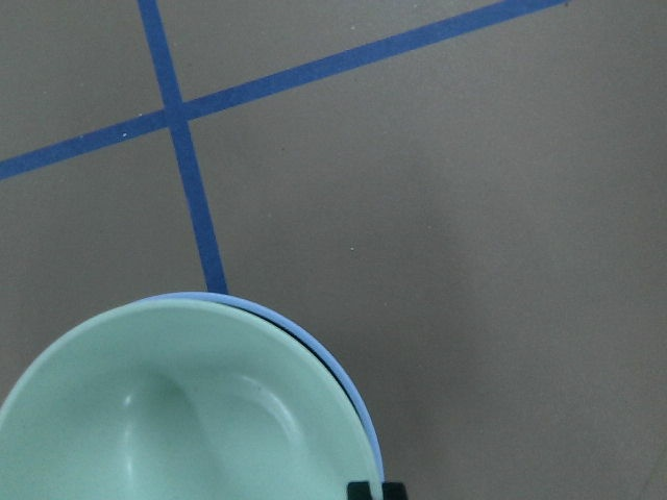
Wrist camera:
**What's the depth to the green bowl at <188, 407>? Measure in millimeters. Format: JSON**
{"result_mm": 198}

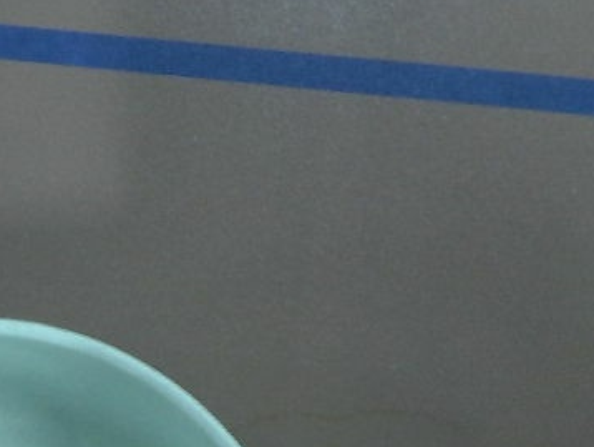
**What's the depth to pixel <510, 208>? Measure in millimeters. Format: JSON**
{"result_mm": 210}

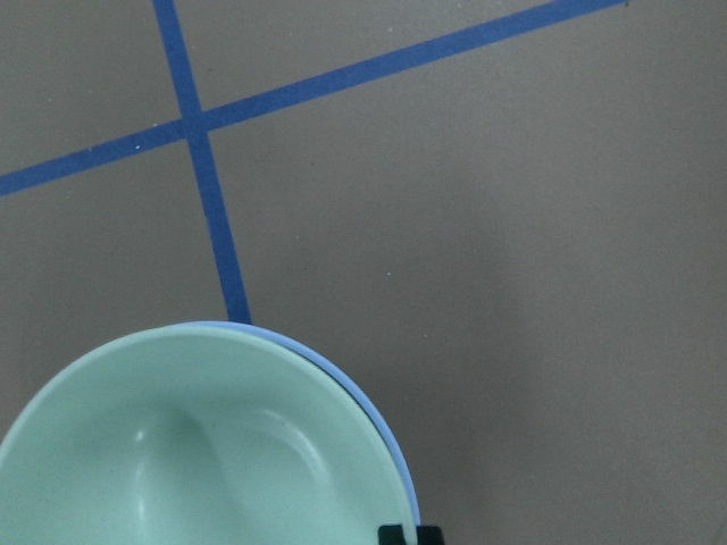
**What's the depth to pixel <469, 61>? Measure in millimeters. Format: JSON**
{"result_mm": 231}

